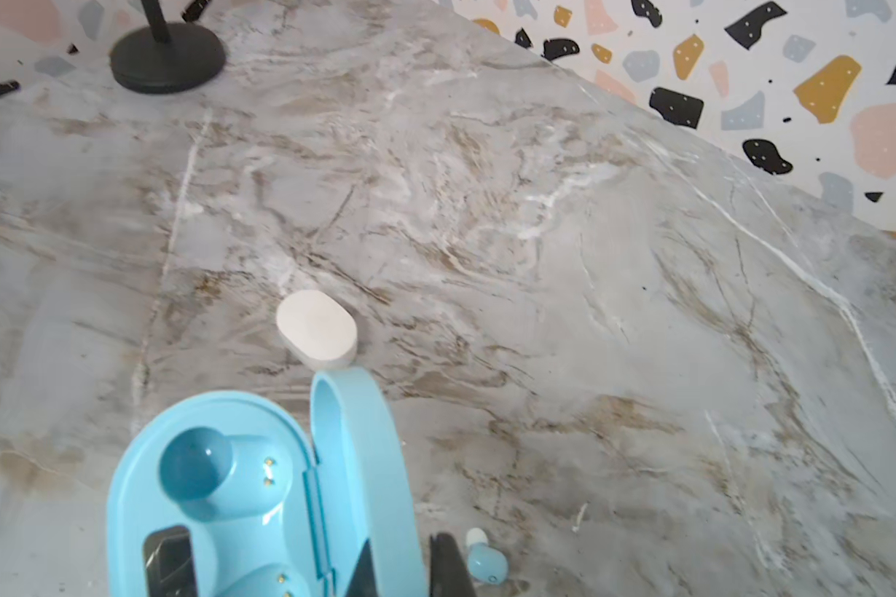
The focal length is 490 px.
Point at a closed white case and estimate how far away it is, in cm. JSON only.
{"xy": [316, 328], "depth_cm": 32.0}
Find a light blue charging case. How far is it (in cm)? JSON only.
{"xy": [221, 532], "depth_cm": 9.7}
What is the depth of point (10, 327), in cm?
33.8
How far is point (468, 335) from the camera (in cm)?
35.3
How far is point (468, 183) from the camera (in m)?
0.449
